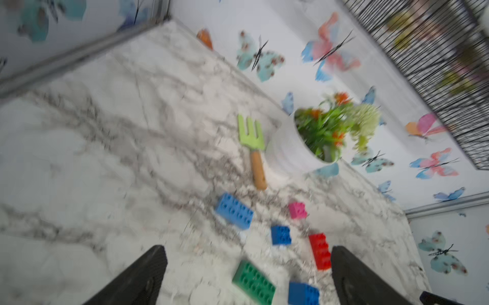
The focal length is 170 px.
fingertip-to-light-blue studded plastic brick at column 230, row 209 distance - 0.20 m
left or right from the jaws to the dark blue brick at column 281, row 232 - Right
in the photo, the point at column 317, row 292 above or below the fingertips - Below
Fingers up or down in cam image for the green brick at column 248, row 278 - Down
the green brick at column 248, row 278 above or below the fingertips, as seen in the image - Below
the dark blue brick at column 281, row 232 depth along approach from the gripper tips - 0.16 m
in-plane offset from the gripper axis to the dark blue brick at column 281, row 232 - 0.06 m right, 0.18 m down
